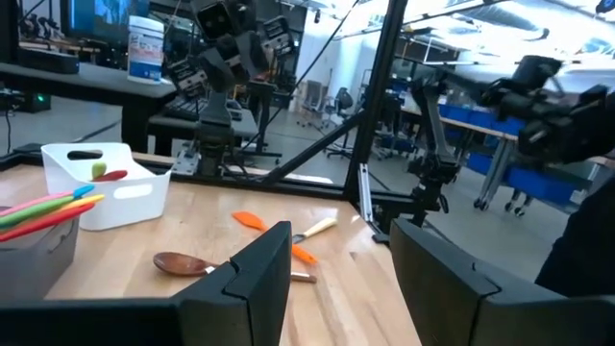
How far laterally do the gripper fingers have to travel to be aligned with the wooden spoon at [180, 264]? Left: 18.4 cm
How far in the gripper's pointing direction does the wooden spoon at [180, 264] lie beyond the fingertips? Approximately 25.0 cm
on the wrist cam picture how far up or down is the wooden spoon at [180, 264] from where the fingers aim Down: 19.6 cm
